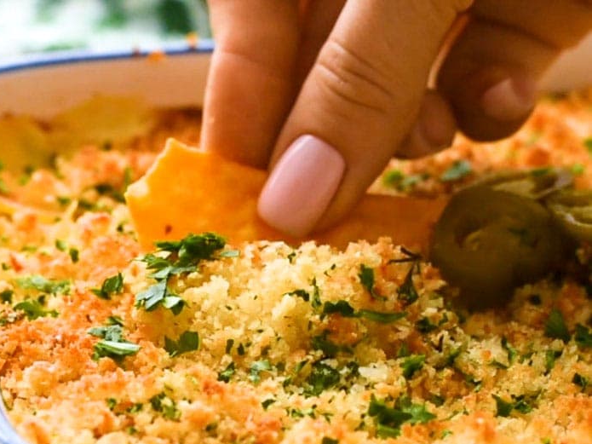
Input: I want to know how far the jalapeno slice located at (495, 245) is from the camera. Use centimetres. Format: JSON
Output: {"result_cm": 28.9}
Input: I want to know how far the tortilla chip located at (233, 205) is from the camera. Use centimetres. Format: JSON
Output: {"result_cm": 29.3}
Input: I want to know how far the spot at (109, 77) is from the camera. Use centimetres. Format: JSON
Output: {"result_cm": 35.6}
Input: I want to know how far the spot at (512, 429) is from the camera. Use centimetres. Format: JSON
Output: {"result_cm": 24.8}
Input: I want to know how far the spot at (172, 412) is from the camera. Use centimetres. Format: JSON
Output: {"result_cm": 24.4}
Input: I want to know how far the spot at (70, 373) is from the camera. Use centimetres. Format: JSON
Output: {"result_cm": 25.6}
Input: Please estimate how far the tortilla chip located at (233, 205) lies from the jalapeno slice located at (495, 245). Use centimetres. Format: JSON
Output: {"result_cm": 4.5}
